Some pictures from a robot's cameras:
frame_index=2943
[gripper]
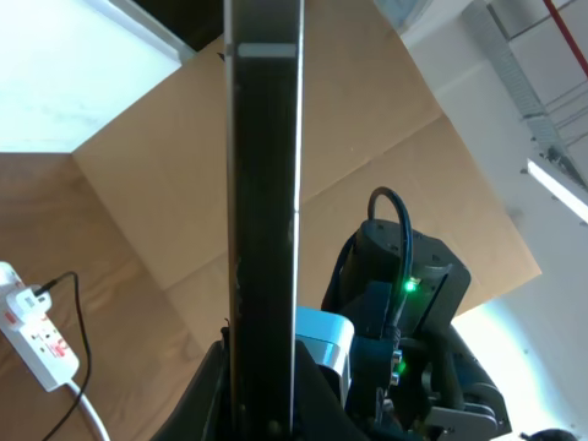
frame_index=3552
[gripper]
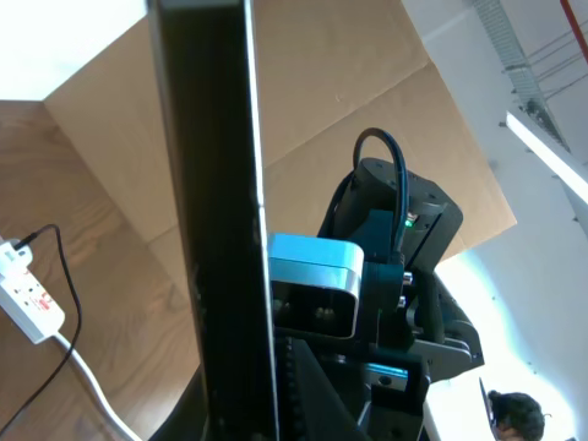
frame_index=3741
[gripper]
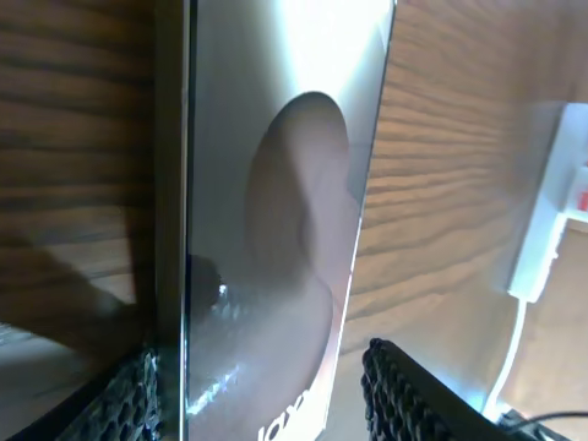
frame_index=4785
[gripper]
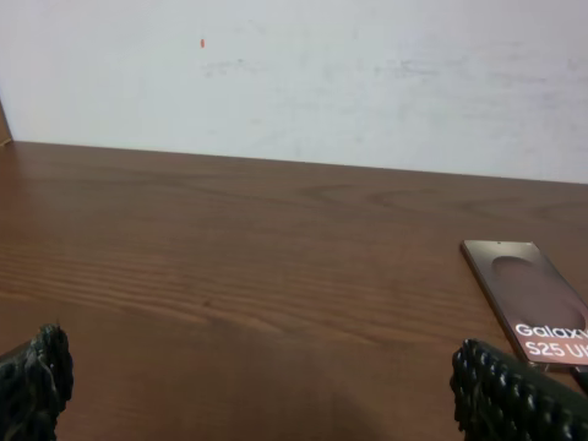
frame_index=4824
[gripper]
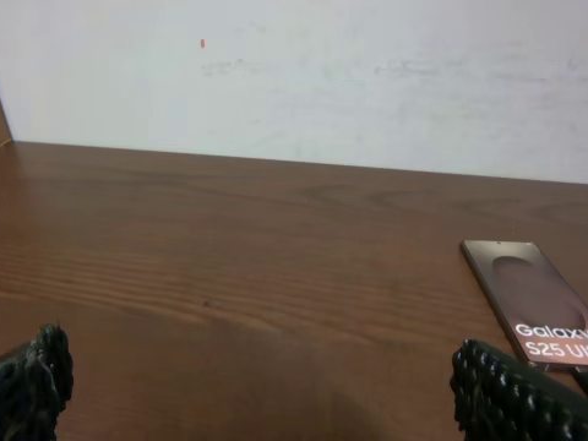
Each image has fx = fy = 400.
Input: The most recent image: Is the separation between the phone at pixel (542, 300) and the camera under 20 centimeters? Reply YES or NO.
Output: NO
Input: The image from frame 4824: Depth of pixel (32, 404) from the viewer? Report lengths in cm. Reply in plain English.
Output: The distance from the camera to pixel (32, 404) comes out to 7.6 centimeters.
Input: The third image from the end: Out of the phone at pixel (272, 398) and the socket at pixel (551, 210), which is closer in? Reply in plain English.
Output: Of the phone at pixel (272, 398) and the socket at pixel (551, 210), the one in front from the camera's view is the phone.
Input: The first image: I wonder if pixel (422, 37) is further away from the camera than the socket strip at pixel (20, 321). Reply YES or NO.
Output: YES
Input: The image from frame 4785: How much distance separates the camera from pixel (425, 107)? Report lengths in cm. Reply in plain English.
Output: Pixel (425, 107) appears at a camera distance of 56.3 centimeters.
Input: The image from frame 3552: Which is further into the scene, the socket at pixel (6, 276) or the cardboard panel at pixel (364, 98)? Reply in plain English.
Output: Between the socket at pixel (6, 276) and the cardboard panel at pixel (364, 98), the object deeper in the scene is the cardboard panel.
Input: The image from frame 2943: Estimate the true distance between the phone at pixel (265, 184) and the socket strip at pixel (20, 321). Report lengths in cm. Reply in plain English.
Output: The real-world distance between the phone at pixel (265, 184) and the socket strip at pixel (20, 321) is approximately 61.8 centimeters.
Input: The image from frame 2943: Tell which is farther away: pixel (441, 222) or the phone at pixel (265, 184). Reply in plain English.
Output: Between pixel (441, 222) and the phone at pixel (265, 184), the more distant from the lens is pixel (441, 222).
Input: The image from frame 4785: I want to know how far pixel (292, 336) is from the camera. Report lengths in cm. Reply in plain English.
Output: Relative to the camera, pixel (292, 336) sits at a depth of 31.7 centimeters.
